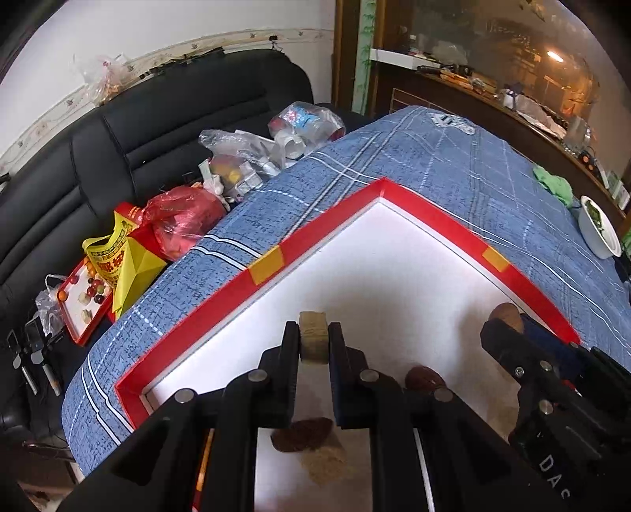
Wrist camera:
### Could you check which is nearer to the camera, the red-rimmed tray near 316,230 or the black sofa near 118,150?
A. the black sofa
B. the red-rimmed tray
B

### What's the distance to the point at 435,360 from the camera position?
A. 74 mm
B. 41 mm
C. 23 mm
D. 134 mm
D

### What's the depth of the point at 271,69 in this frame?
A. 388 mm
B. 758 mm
B

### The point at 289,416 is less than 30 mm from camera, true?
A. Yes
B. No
B

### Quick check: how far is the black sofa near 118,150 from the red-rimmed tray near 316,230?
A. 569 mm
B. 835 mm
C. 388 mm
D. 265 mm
B

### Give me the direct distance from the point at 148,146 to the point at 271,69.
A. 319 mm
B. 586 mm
B

